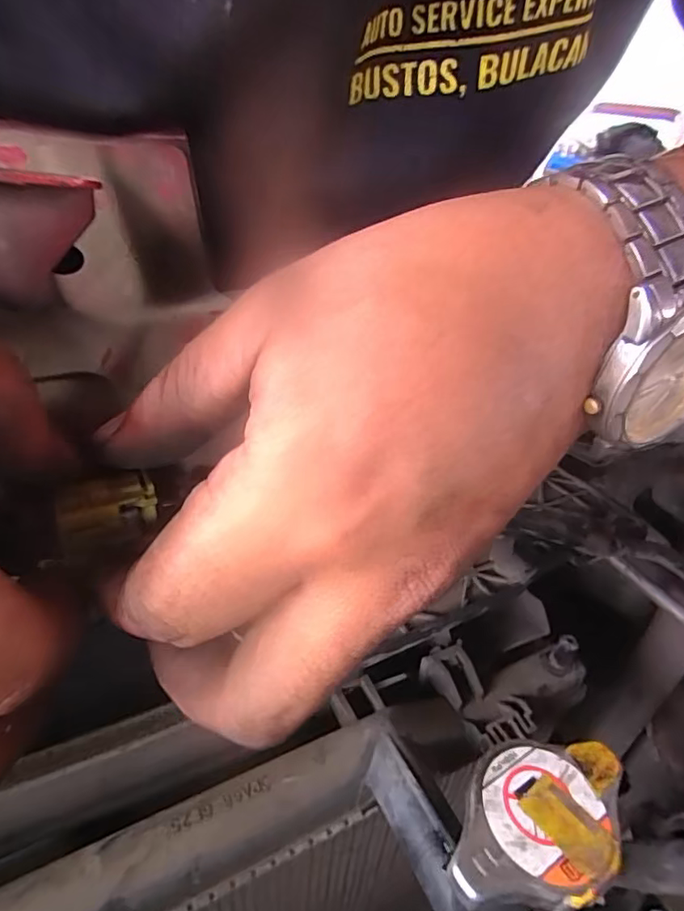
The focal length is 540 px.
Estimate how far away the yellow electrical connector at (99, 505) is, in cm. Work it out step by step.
Edge pixels: (54, 507), (157, 496)
Actual size ≈ 2.6 cm
Size in pixels = √((157 - 54)² + (507 - 496)²) = 104 px
Depth = focal length × actual size / size in pixels = 540 × 2.6 / 104 = 13.5 cm
